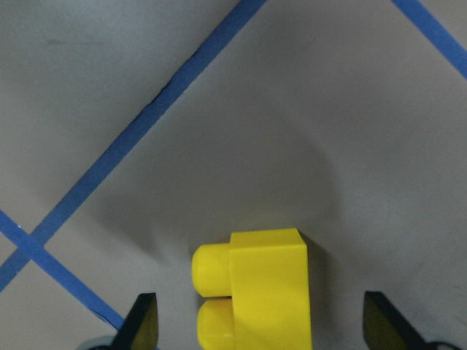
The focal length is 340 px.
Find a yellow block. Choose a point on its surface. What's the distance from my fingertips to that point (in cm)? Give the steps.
Where the fingertips would meet: at (261, 297), depth: about 16.0 cm
Yellow block: at (260, 269), depth: about 15.0 cm
Forward = object depth - fingertip depth = 15.0 - 16.0 = -1.0 cm
Right of the fingertips: about -0.1 cm
Down from the fingertips: about -1.6 cm
Total distance = sqrt(forward^2 + right^2 + down^2) = sqrt((-1.0)^2 + (-0.1)^2 + (-1.6)^2) = 1.9 cm
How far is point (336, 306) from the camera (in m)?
0.184
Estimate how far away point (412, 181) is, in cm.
17.4
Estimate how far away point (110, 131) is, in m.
0.169
